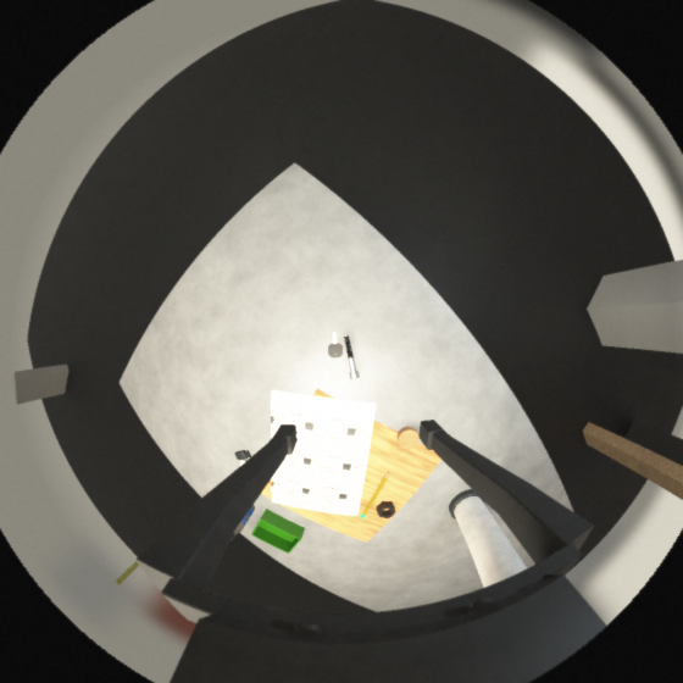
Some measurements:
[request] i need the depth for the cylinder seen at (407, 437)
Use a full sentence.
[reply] Relative to the camera, the cylinder seen at (407, 437) sits at a depth of 431 mm.
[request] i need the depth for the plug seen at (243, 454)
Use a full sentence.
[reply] Relative to the camera, the plug seen at (243, 454) sits at a depth of 476 mm.
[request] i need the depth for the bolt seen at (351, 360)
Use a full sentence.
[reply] Relative to the camera, the bolt seen at (351, 360) sits at a depth of 440 mm.
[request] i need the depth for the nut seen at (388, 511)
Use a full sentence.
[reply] Relative to the camera, the nut seen at (388, 511) sits at a depth of 457 mm.
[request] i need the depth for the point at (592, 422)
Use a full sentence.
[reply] Relative to the camera, the point at (592, 422) sits at a depth of 1093 mm.
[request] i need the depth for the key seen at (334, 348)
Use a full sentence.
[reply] Relative to the camera, the key seen at (334, 348) sits at a depth of 453 mm.
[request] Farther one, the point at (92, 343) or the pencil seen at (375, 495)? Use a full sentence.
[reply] Comparing how far the point at (92, 343) and the pencil seen at (375, 495) are from the camera, the farther is the point at (92, 343).
